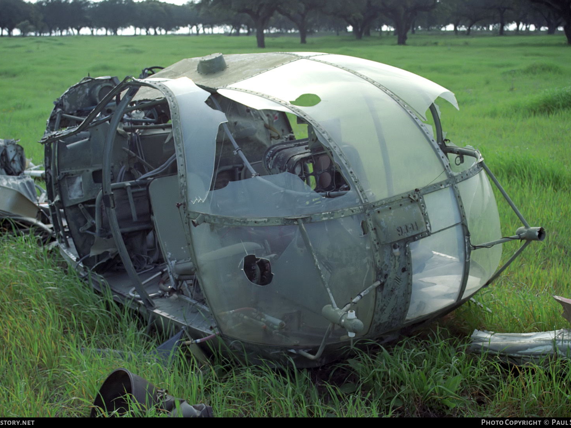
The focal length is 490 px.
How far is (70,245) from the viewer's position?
227 inches

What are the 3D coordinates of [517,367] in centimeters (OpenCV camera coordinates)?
(152, 101, 323)

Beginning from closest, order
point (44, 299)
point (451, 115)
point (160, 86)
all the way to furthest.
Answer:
point (160, 86) < point (44, 299) < point (451, 115)

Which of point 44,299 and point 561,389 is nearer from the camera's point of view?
point 561,389

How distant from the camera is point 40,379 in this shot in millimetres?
3523

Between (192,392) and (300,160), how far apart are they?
1808 mm

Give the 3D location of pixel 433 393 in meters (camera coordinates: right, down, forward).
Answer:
(0.93, 1.13, 3.08)

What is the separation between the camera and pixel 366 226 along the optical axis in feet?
9.25

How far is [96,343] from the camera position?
13.4 feet

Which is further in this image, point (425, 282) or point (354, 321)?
point (425, 282)

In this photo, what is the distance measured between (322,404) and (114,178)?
316cm

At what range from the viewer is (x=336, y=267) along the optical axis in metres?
2.83

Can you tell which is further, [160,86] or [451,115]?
[451,115]

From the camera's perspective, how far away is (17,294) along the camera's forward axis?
15.4ft

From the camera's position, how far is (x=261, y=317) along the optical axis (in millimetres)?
3023

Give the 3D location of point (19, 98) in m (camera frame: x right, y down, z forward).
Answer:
(-8.98, -3.89, 16.75)

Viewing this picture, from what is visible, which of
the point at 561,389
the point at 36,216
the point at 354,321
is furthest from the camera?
the point at 36,216

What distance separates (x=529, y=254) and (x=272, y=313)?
3.26 m

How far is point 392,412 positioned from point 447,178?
149cm

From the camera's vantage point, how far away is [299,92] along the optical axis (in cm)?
332

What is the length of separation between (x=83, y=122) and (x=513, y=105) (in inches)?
431

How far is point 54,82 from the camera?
20.4 meters

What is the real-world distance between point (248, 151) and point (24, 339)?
8.51ft
